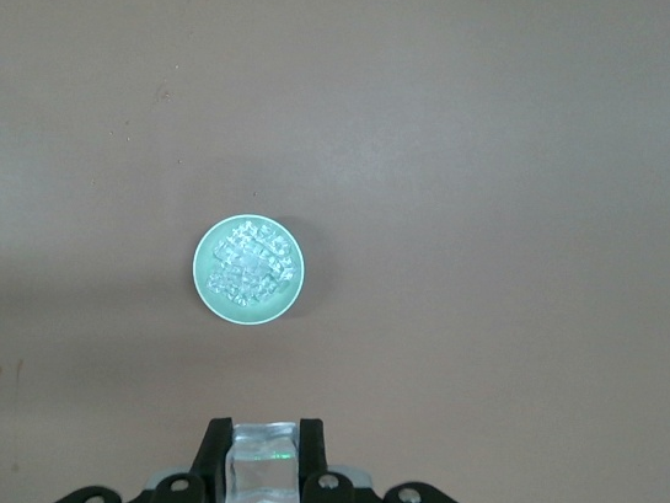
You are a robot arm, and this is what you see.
> width of the bowl seen at (248, 269)?
137 mm
> what's the real distance the bowl seen at (248, 269) to the cube seen at (261, 470)
459 mm
> Which has the larger distance to the camera, the cube seen at (261, 470) or the bowl seen at (248, 269)?
the bowl
